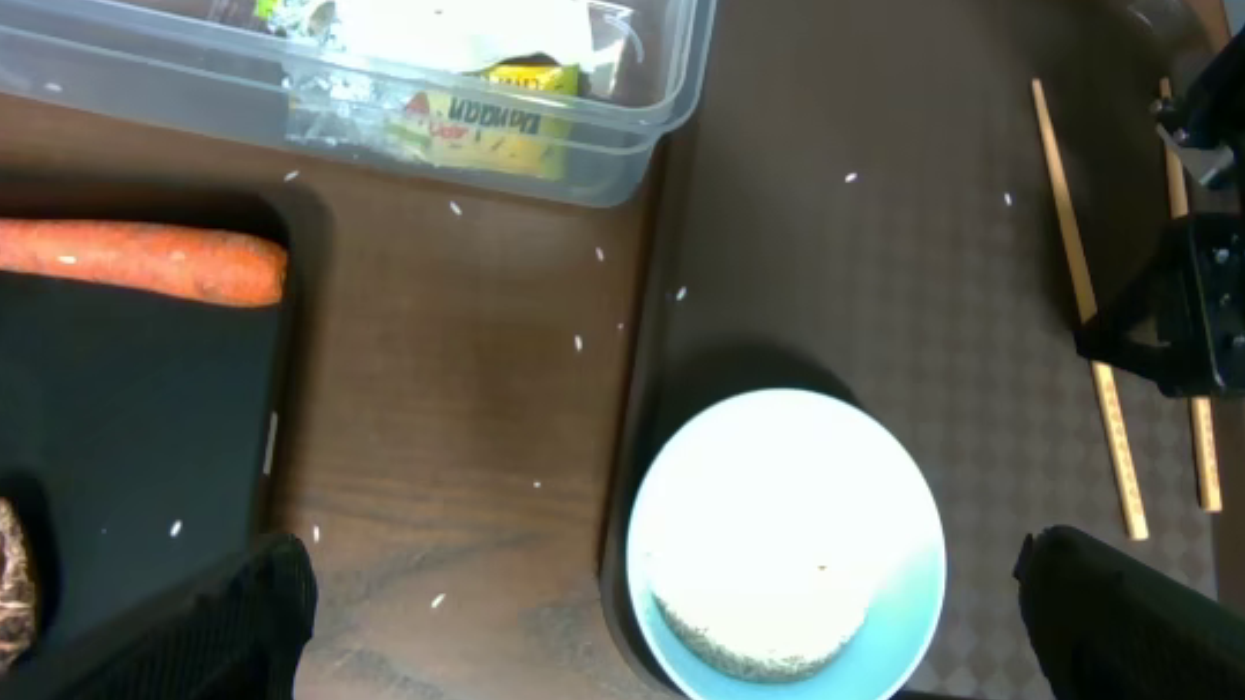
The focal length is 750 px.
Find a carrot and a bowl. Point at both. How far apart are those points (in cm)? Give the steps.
Carrot: at (211, 266), depth ≈ 28.1 cm
Bowl: at (781, 474), depth ≈ 30.6 cm
Gap in the image plane ≈ 23.4 cm
Depth gap = 30.6 − 28.1 = 2.5 cm
Total distance = √(gap in the image plane² + depth gap²) = √(23.4² + 2.5²) = 23.5 cm
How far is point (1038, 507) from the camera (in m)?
0.342
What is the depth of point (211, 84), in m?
0.282
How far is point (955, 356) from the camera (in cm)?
35.6
